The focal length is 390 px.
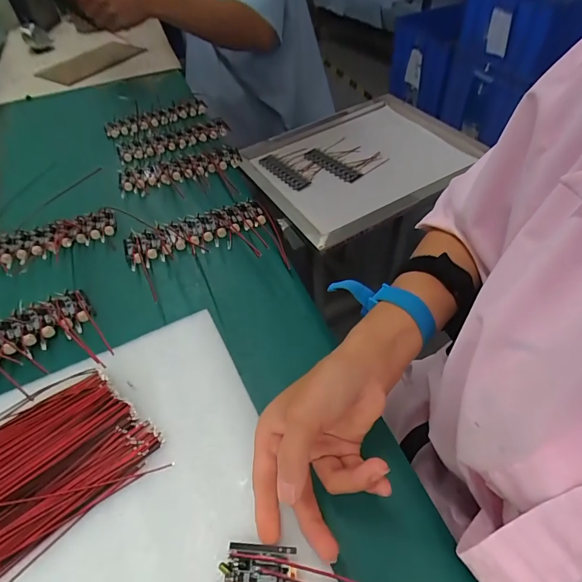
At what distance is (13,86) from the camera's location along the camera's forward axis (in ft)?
2.50

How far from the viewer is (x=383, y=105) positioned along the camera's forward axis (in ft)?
3.76

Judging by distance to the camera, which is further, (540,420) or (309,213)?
(309,213)

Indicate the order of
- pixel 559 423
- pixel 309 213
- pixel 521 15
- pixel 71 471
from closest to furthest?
pixel 559 423 → pixel 71 471 → pixel 309 213 → pixel 521 15

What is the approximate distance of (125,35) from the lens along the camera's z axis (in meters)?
0.80

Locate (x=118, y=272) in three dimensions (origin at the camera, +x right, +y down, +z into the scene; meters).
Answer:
(-0.184, -0.020, 0.411)

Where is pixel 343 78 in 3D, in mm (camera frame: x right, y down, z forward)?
(351, -1426, 2585)

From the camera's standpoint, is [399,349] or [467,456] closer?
[467,456]

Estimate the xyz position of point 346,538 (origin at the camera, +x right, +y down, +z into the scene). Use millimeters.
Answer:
(36, 162, 253)

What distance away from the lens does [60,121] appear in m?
0.72

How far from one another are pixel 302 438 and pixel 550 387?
0.13 metres

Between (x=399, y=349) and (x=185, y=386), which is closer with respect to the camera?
(x=399, y=349)

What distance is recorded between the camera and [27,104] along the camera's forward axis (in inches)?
27.76

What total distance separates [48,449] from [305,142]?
0.94m

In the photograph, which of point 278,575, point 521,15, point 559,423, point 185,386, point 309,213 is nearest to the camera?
point 559,423

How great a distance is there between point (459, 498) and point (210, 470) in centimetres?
21.1

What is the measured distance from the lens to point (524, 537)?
0.607 feet

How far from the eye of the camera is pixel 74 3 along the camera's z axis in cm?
68.4

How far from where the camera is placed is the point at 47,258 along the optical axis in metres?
0.42

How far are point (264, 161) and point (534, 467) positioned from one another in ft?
3.02

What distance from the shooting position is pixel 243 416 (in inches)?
11.58

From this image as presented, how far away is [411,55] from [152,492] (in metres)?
2.23

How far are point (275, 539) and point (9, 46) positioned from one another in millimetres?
1117
